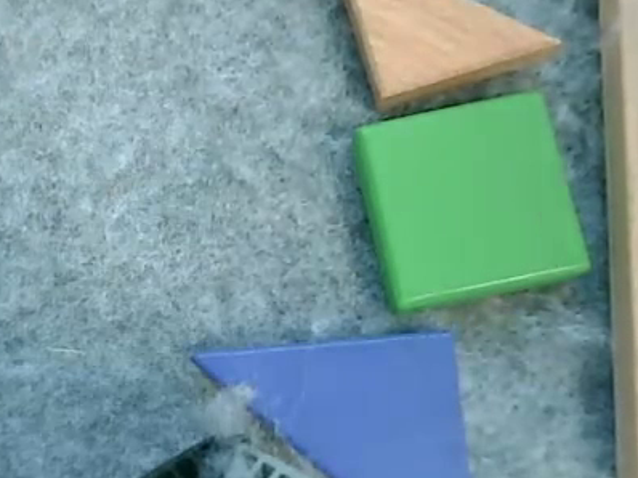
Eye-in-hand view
Query: Check whether the width of the green square is under 6 cm.
Result: Yes.
Query: Distance of the dark blue triangle located at (367, 408) from the lens?
Result: Approximately 12.7 cm.
Query: Please compute the straight-line distance between the tan triangle located at (428, 39) and the green square located at (472, 212).
Result: Approximately 3.4 cm.
